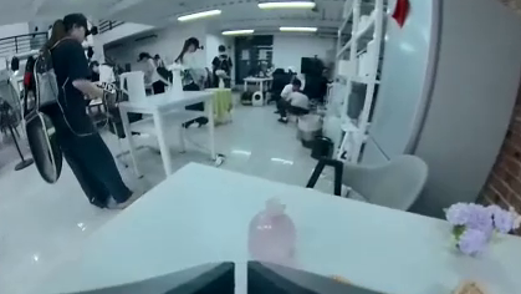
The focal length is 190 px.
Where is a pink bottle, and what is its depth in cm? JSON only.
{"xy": [271, 229], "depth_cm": 26.1}
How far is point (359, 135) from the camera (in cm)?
113.2
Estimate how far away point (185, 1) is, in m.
3.49
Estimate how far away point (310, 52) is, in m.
4.62
